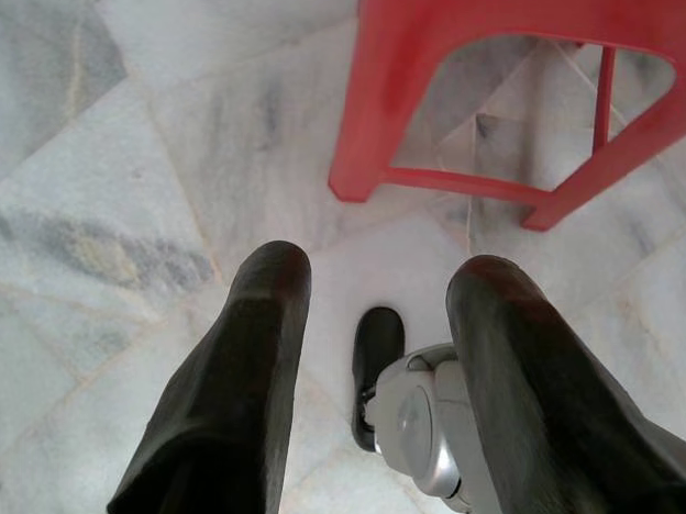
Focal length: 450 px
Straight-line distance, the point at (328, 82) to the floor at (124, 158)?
0.326 m
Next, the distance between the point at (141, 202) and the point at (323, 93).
0.317 m
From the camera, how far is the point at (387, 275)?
0.650 m
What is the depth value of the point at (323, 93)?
0.678 m
